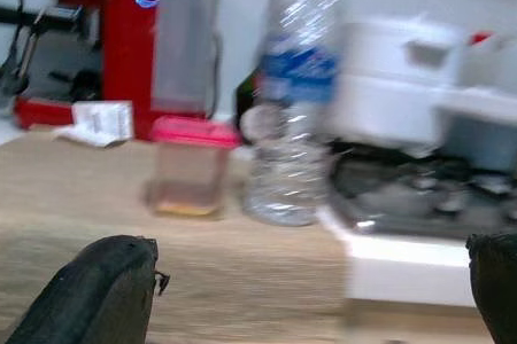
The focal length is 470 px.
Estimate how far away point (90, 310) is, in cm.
6.6
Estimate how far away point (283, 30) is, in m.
0.331
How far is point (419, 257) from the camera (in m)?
0.353
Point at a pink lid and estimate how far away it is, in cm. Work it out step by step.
Location: (185, 131)
Edge pixels: (153, 127), (237, 136)
Span in pixels = sqrt((237 - 153)**2 + (136 - 127)**2) = 84 px
Actual span ~ 6.4 cm
Distance = focal length * actual span / span in pixels = 470 * 6.4 / 84 = 35.8 cm
